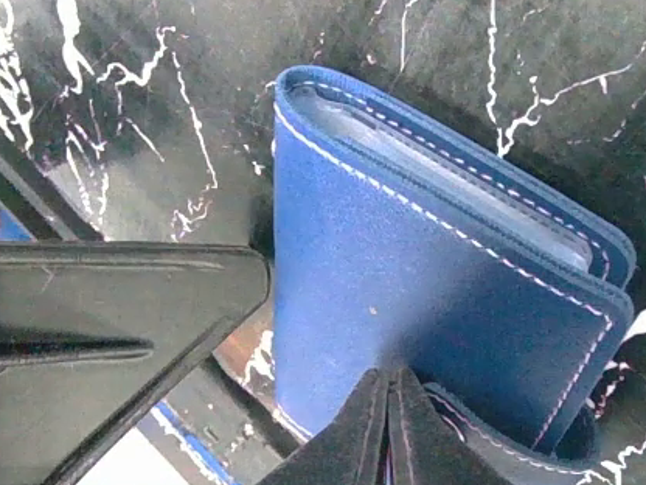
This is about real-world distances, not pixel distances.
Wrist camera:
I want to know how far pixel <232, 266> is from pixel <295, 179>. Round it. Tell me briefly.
Approximately 4 cm.

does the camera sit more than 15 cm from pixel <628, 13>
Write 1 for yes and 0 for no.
0

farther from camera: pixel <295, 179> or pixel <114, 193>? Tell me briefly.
Pixel <114, 193> lies farther out.

